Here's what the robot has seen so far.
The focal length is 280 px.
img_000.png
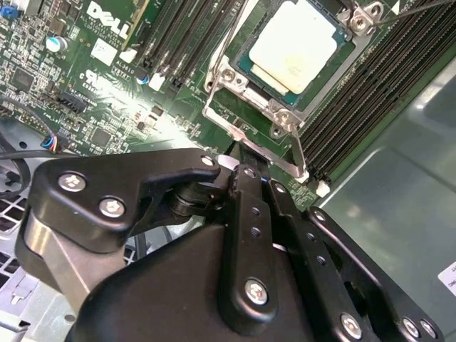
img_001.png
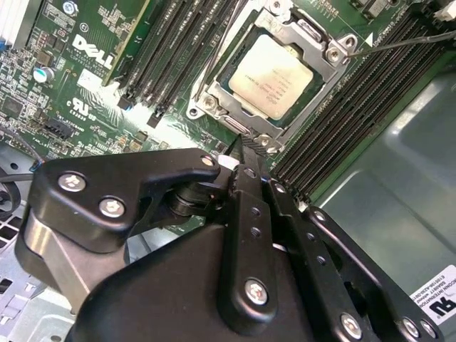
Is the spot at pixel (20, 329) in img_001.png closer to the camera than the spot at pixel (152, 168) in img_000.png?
nope

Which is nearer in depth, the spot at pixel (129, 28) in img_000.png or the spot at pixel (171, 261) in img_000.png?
the spot at pixel (171, 261) in img_000.png

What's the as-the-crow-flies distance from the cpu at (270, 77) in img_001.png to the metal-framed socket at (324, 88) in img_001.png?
39 mm

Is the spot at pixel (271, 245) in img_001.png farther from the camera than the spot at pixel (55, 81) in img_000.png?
nope

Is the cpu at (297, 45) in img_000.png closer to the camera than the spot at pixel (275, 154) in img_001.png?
yep

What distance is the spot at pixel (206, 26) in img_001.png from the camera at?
170 mm

